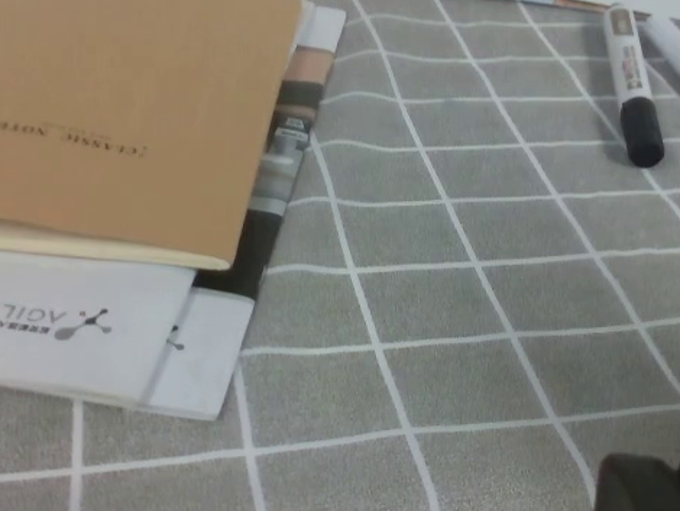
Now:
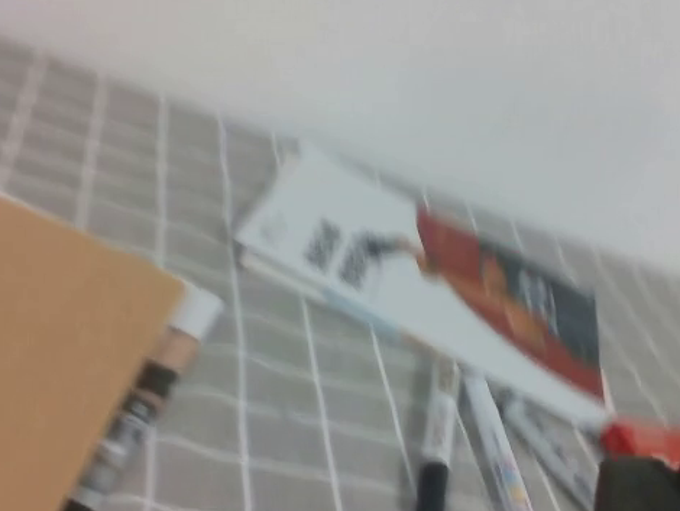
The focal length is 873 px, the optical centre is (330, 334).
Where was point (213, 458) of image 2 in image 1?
[386, 150]
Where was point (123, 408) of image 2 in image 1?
[276, 123]
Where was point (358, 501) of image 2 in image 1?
[558, 159]
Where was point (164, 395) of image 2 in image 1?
[314, 107]
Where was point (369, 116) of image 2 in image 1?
out of view
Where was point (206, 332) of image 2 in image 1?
[337, 43]
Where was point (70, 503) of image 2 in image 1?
[254, 212]
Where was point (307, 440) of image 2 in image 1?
[482, 117]
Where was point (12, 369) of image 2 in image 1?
[151, 103]
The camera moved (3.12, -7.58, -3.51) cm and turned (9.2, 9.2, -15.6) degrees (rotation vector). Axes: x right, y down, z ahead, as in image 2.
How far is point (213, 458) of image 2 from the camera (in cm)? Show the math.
Same point in image 1: (386, 150)
Lens distortion: small
Without the rotation = (386, 150) rotated by (-9.2, -9.2, 15.6) degrees = (275, 294)
Parallax in y = 294 − 458 = -164 px
Pixels from centre = 294 − 334 = -40 px
Depth = (focal length × move down − pixels from centre × move ahead) ÷ parallax = (873 × (-7.58) − (-40) × (-3.51)) ÷ (-164) = (-6617.34 − 140.4) ÷ (-164) = -6757.74 ÷ (-164) = 41.2 cm
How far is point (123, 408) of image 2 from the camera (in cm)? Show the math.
Same point in image 1: (276, 123)
Lens distortion: small
Without the rotation = (276, 123) rotated by (-9.2, -9.2, 15.6) degrees = (178, 238)
Parallax in y = 238 − 408 = -170 px
Pixels from centre = 238 − 334 = -96 px
Depth = (focal length × move down − pixels from centre × move ahead) ÷ parallax = (873 × (-7.58) − (-96) × (-3.51)) ÷ (-170) = (-6617.34 − 336.96) ÷ (-170) = -6954.3 ÷ (-170) = 40.9 cm
